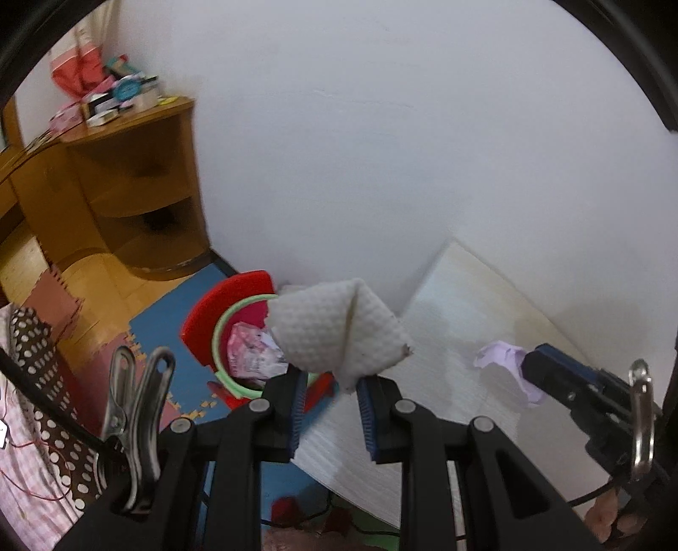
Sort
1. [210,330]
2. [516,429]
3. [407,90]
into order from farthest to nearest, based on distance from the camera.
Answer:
[210,330]
[407,90]
[516,429]

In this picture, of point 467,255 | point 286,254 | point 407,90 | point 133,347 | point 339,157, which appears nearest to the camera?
point 407,90

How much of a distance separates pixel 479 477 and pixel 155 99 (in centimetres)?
99.5

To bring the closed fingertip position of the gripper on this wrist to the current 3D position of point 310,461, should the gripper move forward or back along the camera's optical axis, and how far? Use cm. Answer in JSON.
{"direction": "forward", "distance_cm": 4.8}

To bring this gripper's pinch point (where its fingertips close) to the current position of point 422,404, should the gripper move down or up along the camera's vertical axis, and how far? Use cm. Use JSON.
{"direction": "down", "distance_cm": 7.7}

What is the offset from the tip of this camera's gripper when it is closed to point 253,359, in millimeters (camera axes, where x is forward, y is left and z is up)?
(418, 169, -123)

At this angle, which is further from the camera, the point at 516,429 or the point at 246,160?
the point at 246,160

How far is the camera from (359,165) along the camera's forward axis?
42.1 cm

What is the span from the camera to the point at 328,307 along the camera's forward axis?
0.096m

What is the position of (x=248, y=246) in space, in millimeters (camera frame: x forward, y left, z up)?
(841, 271, 142)

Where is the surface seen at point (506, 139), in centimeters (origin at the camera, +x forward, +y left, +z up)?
(24.4, -23.6, 19.9)

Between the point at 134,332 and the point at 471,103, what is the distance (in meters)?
1.298

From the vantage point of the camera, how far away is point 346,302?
0.315 feet

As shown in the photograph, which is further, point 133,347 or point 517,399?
point 133,347

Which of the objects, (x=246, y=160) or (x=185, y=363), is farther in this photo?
(x=185, y=363)

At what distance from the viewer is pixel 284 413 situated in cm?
7.7

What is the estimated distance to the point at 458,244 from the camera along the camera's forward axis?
1.284 feet

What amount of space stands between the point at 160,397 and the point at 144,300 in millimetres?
1221

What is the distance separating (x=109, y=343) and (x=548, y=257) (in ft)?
4.736

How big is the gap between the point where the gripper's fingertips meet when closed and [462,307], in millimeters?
247

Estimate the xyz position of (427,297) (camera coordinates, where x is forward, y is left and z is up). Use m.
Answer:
(0.305, -0.121, -0.011)

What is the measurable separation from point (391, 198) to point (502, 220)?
19.4 cm

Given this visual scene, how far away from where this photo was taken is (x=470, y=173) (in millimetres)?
311

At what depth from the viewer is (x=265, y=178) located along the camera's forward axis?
59.0 cm

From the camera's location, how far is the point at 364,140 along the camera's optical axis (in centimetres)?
38.3

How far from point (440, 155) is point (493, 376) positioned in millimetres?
311

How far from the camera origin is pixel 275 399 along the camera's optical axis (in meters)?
0.084
